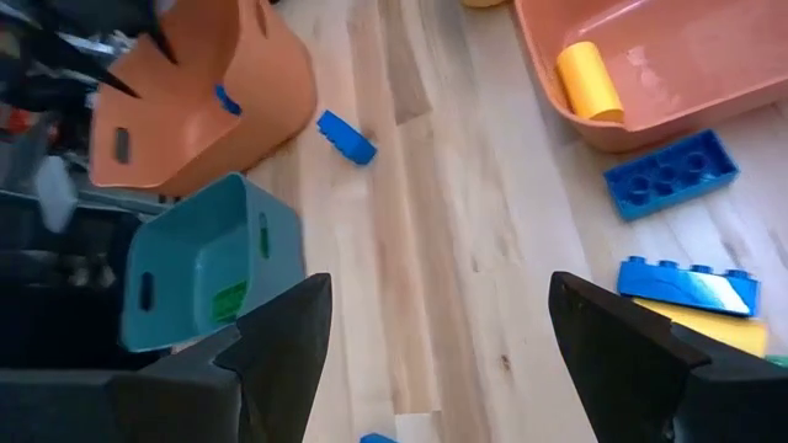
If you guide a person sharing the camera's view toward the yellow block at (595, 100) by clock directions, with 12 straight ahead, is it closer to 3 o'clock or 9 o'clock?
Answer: 3 o'clock
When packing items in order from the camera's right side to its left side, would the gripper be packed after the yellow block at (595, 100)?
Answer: yes
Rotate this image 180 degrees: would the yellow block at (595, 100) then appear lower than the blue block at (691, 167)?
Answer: yes
